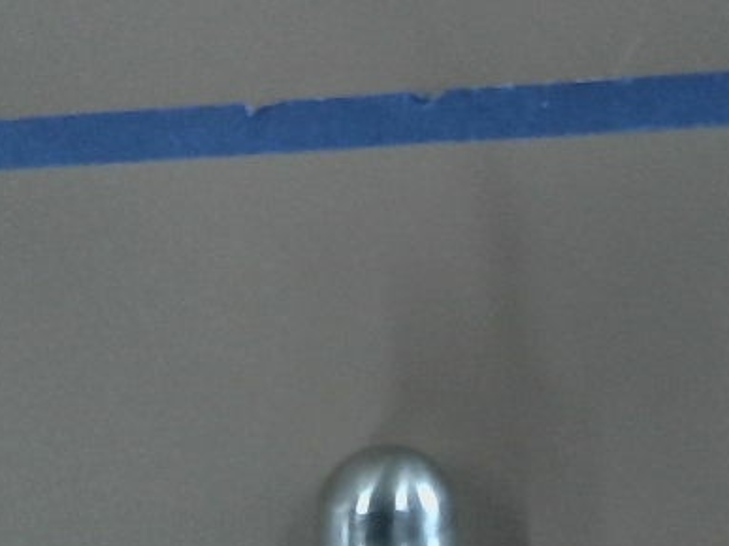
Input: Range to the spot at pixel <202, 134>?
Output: It's 167 mm away.
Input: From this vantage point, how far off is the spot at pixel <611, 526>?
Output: About 163 mm from the camera.
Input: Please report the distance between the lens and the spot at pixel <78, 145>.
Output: Estimated at 169 mm.
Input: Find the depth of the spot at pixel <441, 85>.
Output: The camera is 162 mm from the spot at pixel <441, 85>.
